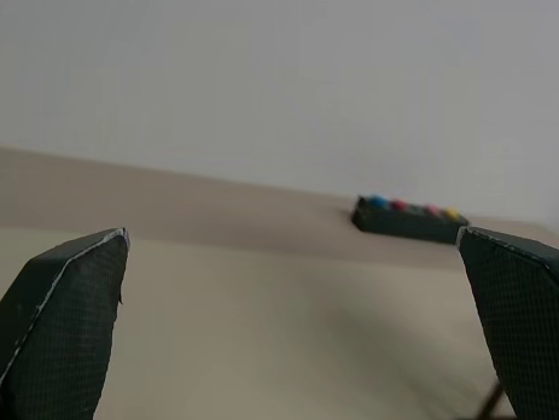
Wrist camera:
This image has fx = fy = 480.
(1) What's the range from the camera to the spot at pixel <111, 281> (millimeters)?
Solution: Approximately 90 mm
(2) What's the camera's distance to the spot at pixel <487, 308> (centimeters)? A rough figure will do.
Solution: Approximately 9 cm
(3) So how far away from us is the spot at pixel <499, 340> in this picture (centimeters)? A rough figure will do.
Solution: Approximately 9 cm
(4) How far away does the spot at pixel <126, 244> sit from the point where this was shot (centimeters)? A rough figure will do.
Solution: Approximately 10 cm
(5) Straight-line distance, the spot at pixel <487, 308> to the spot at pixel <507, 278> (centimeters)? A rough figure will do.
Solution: Approximately 1 cm
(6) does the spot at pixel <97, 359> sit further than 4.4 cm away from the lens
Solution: Yes
